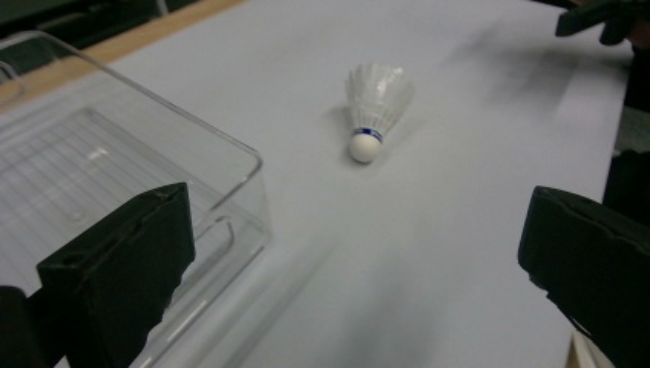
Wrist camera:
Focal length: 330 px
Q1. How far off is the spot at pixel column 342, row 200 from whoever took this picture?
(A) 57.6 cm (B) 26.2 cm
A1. B

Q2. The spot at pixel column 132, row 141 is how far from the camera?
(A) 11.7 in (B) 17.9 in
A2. A

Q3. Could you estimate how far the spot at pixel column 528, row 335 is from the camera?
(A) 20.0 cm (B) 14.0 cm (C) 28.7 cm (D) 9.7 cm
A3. A

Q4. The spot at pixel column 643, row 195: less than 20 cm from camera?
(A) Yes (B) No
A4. B

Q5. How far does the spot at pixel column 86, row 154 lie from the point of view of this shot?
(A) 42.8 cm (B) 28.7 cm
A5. B

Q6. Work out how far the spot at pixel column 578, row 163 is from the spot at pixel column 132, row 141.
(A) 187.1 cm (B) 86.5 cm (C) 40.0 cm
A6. C

